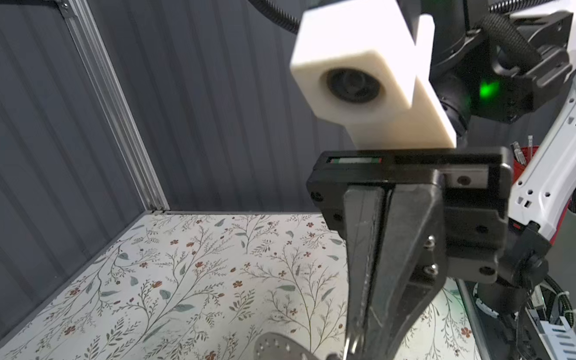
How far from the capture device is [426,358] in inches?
13.83

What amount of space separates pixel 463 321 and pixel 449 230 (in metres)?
0.341

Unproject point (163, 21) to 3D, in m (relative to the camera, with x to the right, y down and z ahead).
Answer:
(-0.237, -0.291, 0.660)

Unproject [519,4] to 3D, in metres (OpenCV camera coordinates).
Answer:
(0.189, -0.135, 0.219)

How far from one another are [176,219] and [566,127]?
2.496 ft

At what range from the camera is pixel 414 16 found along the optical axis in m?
0.087

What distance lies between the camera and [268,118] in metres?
0.691

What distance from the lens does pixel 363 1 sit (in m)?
0.080

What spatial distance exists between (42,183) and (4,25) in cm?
24.5

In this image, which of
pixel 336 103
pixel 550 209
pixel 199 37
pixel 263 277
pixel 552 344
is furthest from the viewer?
pixel 199 37

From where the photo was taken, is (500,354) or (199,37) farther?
(199,37)

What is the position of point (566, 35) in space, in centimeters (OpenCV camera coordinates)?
(19.8, -9.7, 18.4)

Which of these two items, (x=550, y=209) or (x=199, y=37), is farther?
(x=199, y=37)

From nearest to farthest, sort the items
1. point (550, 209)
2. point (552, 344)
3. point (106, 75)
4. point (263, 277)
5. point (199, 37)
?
point (550, 209) < point (552, 344) < point (263, 277) < point (199, 37) < point (106, 75)

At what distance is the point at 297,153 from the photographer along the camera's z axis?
0.711 meters

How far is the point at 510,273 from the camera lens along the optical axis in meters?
0.311

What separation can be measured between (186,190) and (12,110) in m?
0.344

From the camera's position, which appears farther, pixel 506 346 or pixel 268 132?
pixel 268 132

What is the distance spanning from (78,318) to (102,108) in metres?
0.424

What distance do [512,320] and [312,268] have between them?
324 mm

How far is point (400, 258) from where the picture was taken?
4.48 inches

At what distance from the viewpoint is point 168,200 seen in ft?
2.870

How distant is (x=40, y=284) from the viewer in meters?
0.612
